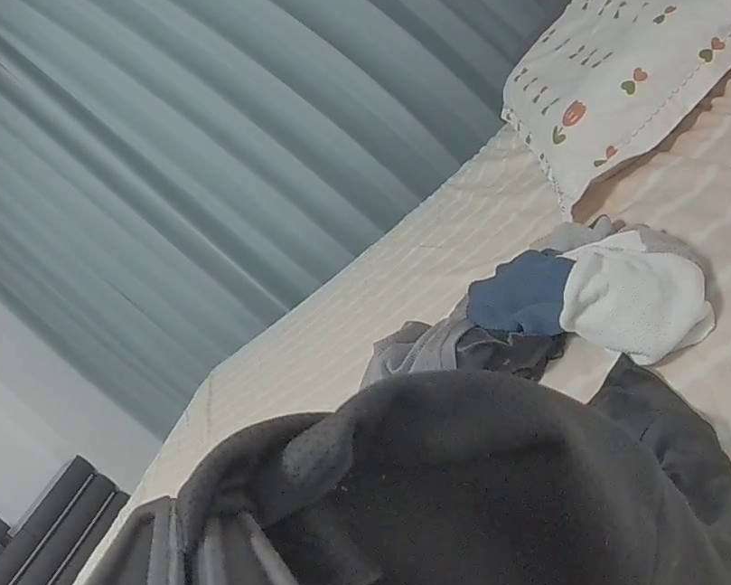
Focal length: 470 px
* **closer one (pixel x=60, y=47, pixel x=69, y=150):** pixel x=60, y=47
* **distant one of pixel x=545, y=68, pixel x=351, y=25:** pixel x=351, y=25
* **distance pixel x=545, y=68 to pixel x=89, y=396:** 3.08 metres
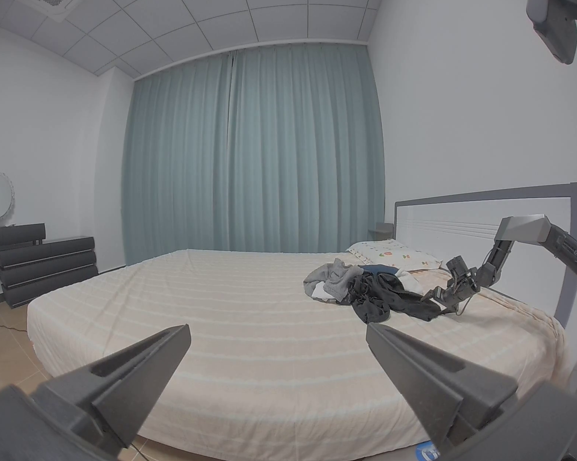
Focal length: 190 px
* **closer one (pixel x=184, y=252, pixel x=316, y=233):** pixel x=184, y=252
* **distant one of pixel x=144, y=303, pixel x=149, y=87:** pixel x=149, y=87
* **distance pixel x=316, y=233 to pixel x=149, y=87:** 3.12 metres
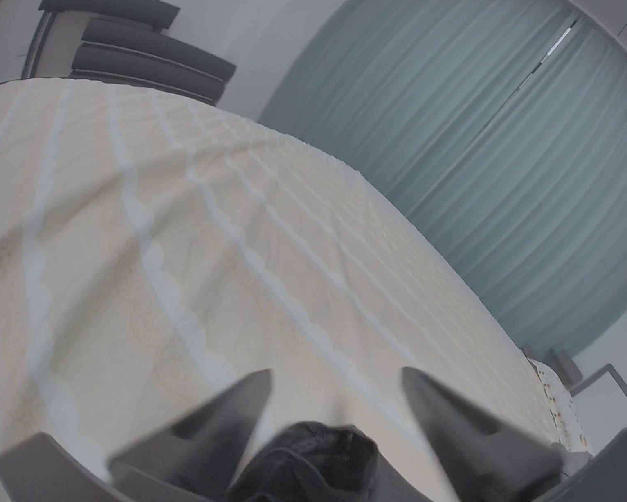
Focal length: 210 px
* **closer one (pixel x=251, y=272, pixel x=307, y=202):** pixel x=251, y=272
* **distance pixel x=426, y=149 to pixel x=188, y=393:** 1.56 metres
